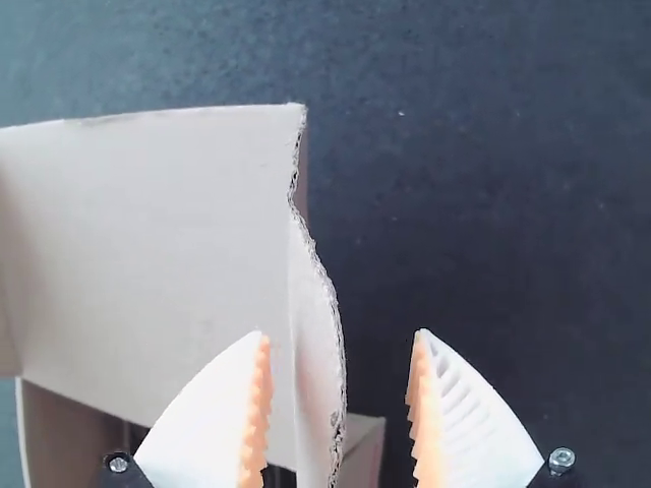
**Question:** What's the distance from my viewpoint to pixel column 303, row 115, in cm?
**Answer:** 15.9 cm

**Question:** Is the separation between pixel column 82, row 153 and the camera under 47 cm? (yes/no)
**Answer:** yes

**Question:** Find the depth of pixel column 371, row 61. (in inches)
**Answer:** 11.3 in

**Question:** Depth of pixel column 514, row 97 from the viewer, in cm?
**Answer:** 26.1 cm

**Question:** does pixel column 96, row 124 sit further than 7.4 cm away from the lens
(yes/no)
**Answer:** yes

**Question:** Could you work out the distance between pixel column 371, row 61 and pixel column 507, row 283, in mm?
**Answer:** 136 mm

